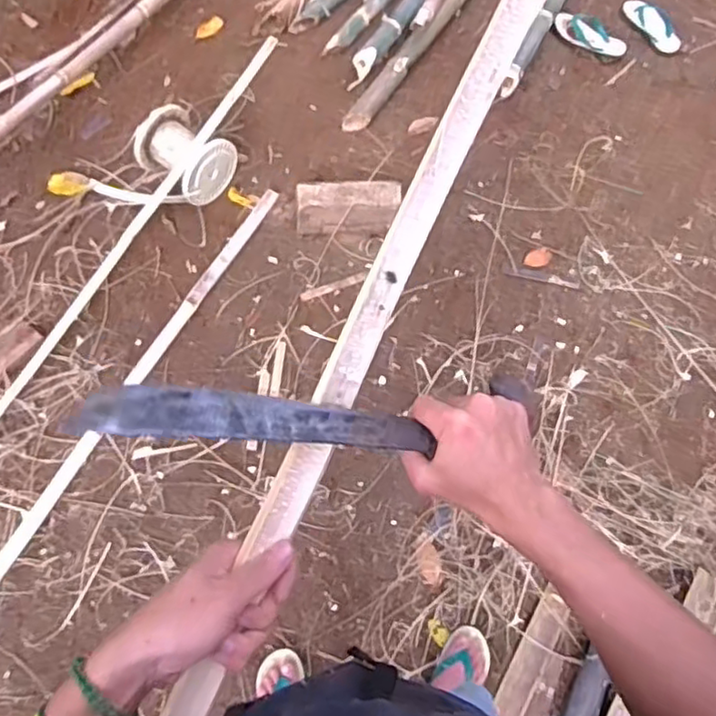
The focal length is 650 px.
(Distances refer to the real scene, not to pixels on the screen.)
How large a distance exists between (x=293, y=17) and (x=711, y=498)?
1837 mm

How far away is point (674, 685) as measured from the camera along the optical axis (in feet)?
1.398

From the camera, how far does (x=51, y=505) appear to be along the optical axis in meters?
1.515

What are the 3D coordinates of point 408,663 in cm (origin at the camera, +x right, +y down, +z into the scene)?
(10.9, 66.0, 139.4)

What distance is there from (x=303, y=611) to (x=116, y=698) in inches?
42.65

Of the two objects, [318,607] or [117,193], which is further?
[117,193]

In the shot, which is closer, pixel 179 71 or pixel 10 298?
pixel 10 298

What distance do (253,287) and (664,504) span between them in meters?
1.162

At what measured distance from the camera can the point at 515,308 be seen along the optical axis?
1.757m

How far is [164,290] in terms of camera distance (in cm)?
173.7

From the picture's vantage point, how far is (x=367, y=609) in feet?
4.739

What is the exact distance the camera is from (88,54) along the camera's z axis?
6.555ft

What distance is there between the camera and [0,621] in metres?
1.426

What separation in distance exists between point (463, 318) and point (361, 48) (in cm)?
94.7

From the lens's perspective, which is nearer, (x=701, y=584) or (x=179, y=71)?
(x=701, y=584)

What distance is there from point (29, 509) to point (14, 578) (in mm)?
154

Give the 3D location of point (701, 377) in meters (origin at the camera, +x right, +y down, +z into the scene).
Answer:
(0.907, 0.052, 1.709)

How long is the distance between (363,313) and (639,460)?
1.321 metres

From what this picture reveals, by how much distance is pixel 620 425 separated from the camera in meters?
1.617

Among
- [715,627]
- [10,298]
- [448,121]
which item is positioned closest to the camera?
[448,121]

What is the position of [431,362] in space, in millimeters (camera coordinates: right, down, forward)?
(190, 11, 1680)

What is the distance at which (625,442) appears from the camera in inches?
63.03

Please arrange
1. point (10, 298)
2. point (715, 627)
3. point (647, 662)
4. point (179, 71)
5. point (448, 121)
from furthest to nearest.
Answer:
point (179, 71) → point (10, 298) → point (715, 627) → point (448, 121) → point (647, 662)
